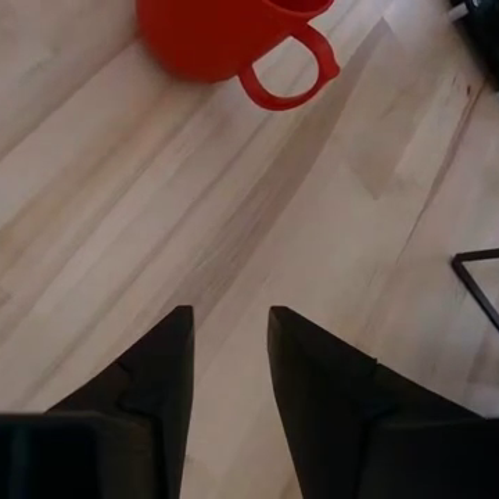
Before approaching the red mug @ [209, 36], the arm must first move 0.5 cm left and 8.4 cm up.
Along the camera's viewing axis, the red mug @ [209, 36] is 24.1 cm out.
